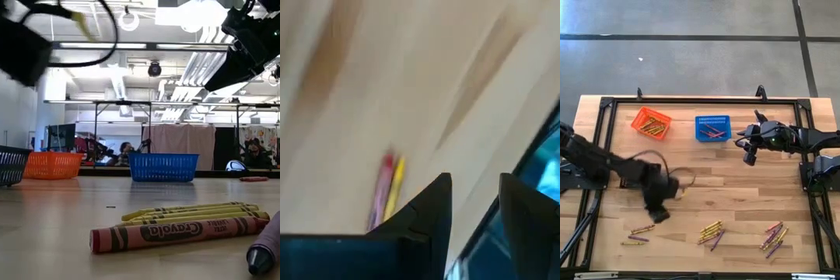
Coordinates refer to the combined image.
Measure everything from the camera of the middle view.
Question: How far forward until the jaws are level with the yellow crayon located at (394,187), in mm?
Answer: ~68 millimeters

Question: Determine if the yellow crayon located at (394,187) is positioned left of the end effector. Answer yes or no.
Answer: Yes

